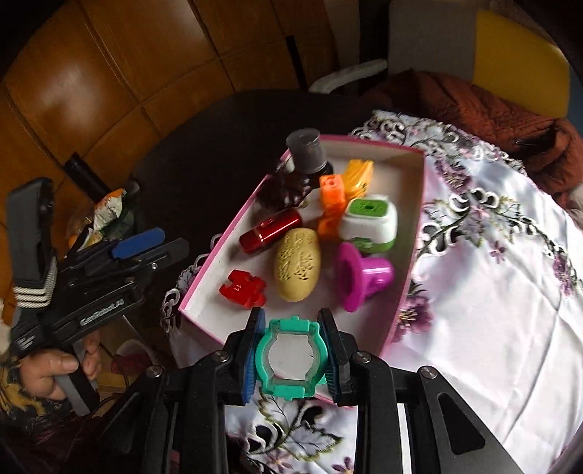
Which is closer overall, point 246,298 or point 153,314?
point 246,298

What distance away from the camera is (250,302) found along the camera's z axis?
0.210 meters

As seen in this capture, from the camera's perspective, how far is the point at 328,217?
22.4 cm

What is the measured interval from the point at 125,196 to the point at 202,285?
467 mm

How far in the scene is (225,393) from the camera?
0.063m

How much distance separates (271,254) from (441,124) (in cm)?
36.0

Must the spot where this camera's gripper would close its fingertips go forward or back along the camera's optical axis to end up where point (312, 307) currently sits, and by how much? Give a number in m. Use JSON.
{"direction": "forward", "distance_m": 0.074}

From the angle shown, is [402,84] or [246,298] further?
[402,84]

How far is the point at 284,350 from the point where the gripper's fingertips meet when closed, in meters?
0.078

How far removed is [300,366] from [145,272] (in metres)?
0.147

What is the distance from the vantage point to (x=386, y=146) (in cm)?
25.7

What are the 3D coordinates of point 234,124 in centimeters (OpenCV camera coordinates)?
(-14.1, -33.3, 48.7)

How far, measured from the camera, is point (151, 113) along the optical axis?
2.042 feet

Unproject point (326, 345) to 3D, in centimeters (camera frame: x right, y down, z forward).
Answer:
(1.5, 3.8, 8.9)

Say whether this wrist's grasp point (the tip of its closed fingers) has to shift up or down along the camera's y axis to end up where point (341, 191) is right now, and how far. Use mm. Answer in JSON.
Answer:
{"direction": "up", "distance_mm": 94}

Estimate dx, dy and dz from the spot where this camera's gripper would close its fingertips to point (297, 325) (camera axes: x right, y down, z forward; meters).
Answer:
(0.002, -0.007, -0.038)

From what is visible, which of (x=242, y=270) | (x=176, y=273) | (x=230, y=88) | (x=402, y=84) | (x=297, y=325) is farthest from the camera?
(x=230, y=88)

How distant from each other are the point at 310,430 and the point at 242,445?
0.070m

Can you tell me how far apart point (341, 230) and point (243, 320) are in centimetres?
12.7

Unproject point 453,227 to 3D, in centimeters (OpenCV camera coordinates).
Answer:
(19.1, -3.2, 21.1)

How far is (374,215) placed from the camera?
6.95 inches

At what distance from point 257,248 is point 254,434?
19.1 cm

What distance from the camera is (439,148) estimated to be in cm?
26.3

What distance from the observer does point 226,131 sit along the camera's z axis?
0.474 m

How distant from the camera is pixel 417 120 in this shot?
0.286 meters

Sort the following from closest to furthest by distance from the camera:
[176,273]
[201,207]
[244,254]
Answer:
[244,254], [176,273], [201,207]

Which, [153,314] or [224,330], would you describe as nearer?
[224,330]
